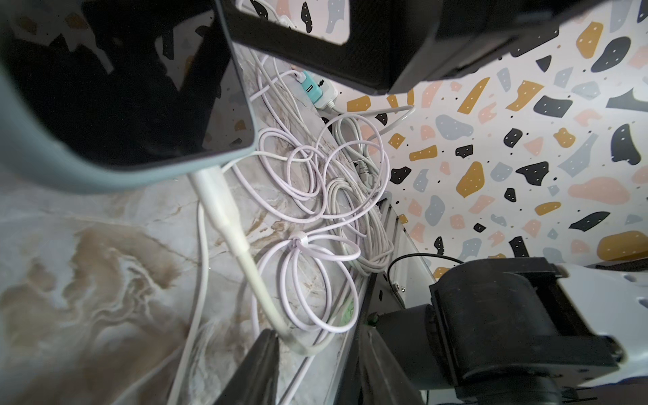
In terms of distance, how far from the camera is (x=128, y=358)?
9.7cm

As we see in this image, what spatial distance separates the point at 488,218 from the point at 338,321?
1.278ft

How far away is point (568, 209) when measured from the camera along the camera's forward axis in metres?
0.384

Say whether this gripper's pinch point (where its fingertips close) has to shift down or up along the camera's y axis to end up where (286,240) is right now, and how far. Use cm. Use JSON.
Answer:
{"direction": "up", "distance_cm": 2.7}

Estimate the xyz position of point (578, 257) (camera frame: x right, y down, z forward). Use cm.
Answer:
(46.0, 7.7, 40.4)

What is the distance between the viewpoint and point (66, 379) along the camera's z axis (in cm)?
8.3

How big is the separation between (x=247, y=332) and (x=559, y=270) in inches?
8.28

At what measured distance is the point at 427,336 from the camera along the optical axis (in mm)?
185

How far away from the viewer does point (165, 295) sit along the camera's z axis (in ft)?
0.382

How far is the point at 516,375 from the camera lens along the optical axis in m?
0.137

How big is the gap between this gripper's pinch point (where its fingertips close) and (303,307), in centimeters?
7.9

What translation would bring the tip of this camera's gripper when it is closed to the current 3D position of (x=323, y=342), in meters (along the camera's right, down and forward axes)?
(0.002, 0.044, 0.080)

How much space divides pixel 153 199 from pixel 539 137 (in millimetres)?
516

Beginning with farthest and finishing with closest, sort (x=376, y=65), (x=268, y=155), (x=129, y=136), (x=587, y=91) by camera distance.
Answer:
(x=587, y=91) > (x=268, y=155) > (x=376, y=65) > (x=129, y=136)

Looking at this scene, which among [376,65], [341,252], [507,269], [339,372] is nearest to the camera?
[376,65]

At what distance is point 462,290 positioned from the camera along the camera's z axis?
16.9 centimetres

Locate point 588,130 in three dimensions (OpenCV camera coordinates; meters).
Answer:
(0.405, -0.114, 0.343)

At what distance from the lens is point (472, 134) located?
392mm

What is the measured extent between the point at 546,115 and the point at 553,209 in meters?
0.151

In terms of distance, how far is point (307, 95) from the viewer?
393mm

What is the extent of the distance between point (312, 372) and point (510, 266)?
0.518 ft

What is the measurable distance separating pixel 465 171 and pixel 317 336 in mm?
391

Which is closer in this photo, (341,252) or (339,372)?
(339,372)

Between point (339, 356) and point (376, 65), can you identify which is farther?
point (339, 356)

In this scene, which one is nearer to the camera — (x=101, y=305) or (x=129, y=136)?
(x=129, y=136)

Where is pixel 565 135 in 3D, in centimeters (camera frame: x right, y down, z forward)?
(38.1, -11.0, 35.3)

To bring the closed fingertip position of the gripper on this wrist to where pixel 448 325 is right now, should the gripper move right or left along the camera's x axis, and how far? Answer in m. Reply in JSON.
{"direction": "right", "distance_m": 0.097}
